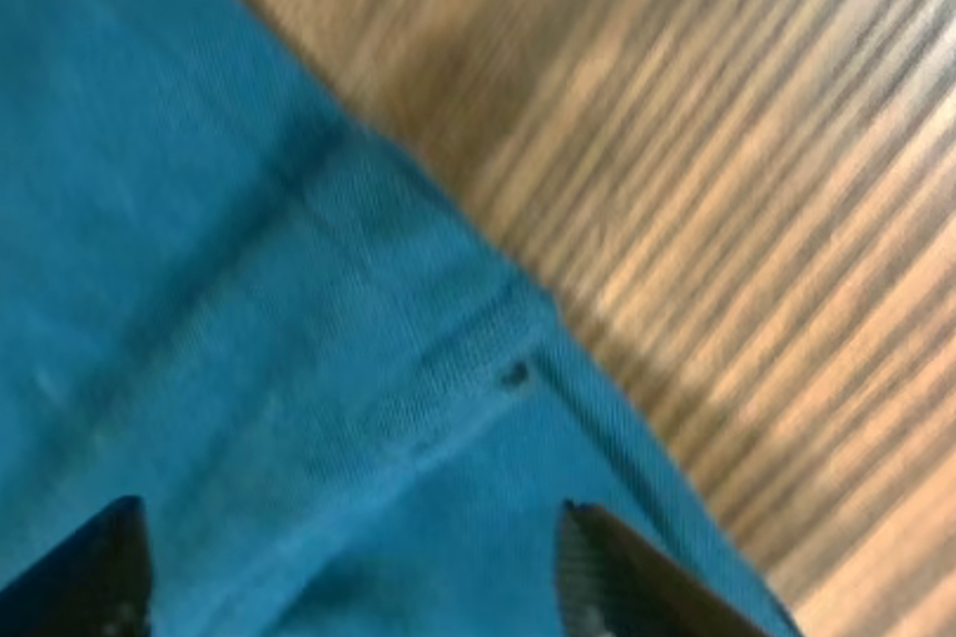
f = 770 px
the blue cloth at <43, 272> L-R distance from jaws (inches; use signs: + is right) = -2.9
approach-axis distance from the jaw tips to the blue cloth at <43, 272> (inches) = 3.3
